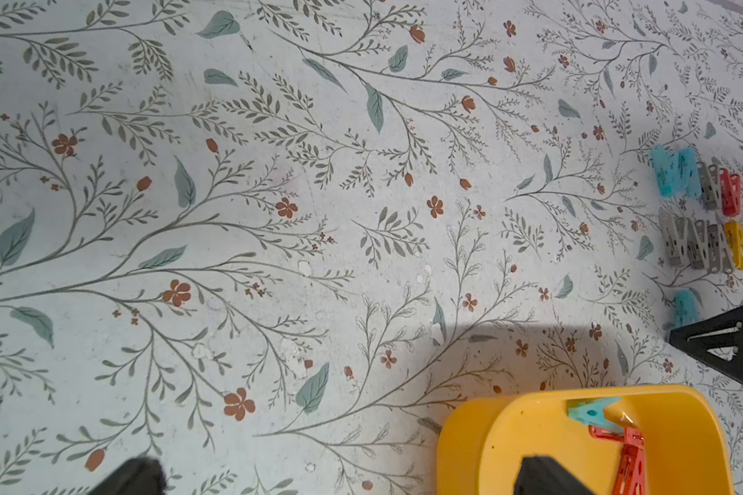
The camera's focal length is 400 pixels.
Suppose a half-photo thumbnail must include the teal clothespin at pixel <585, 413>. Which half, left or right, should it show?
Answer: Right.
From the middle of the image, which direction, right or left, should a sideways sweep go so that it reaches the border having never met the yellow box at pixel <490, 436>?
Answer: Left.
